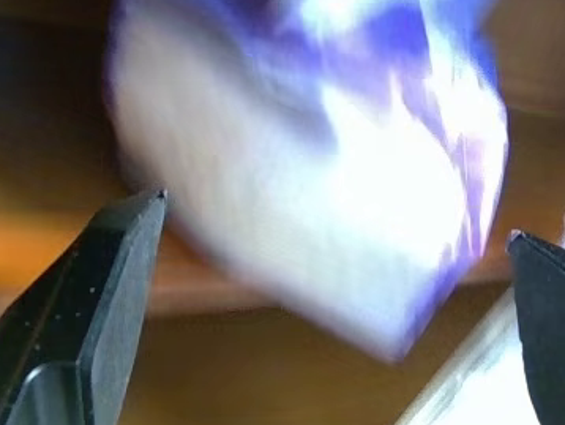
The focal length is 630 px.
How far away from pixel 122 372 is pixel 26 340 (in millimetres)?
22

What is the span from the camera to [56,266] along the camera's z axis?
0.284ft

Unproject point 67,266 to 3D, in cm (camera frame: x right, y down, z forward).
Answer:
(-2.9, 0.7, 8.6)

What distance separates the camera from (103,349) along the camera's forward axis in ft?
0.260

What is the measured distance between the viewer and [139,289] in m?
0.105

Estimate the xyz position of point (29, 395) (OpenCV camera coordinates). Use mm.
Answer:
(-28, 20, 70)

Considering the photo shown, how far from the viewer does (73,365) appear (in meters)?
0.072

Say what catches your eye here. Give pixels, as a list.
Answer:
- box [335, 150]

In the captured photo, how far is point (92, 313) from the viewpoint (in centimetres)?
7.8

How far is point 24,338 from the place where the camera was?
0.246 feet

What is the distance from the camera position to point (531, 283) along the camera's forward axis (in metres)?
0.109

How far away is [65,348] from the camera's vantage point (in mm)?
74
